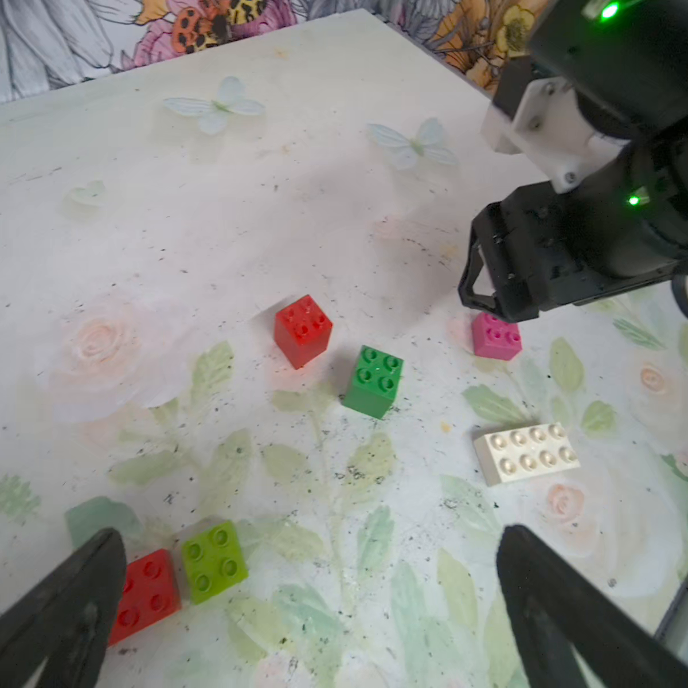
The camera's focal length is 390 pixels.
[request] Were the photo reflected across its horizontal midline, where would the red brick at pixel (x=146, y=595) end up, right or left?
[reply] Left
[request] If the red brick at pixel (x=146, y=595) were slid left in the camera's view with the gripper held still, would the two get closer?
[reply] No
